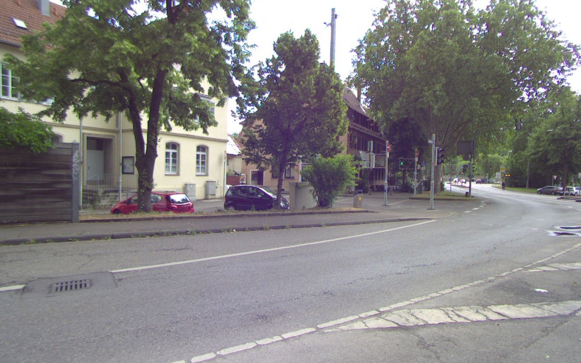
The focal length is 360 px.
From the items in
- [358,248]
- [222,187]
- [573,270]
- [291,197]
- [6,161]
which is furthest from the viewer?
[222,187]

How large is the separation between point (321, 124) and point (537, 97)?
28.0m

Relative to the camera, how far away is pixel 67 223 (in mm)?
9063

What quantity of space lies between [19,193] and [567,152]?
80.3 meters

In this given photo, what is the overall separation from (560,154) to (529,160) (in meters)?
13.1

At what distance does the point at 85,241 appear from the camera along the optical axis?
7533mm

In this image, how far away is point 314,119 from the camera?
14.1 meters

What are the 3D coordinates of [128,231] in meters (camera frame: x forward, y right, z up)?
(8.55, -3.86, -1.14)

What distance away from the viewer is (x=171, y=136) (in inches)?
977

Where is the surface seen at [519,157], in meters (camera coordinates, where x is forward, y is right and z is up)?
(74.04, 45.76, 4.59)

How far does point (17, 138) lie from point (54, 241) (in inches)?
123

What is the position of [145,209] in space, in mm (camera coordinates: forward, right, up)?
(12269, -4923, -901)

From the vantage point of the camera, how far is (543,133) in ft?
220

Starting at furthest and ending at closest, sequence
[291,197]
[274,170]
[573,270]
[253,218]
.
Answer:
[291,197]
[274,170]
[253,218]
[573,270]

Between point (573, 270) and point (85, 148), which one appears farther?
point (85, 148)

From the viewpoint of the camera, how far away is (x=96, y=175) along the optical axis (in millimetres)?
23940

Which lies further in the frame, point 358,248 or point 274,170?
point 274,170

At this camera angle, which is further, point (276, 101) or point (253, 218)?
point (276, 101)

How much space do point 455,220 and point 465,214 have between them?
2.89m

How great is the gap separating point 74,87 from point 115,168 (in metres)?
13.6

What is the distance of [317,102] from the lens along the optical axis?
14.1 m

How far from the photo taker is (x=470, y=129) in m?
41.3

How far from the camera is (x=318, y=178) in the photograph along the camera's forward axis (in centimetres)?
1628
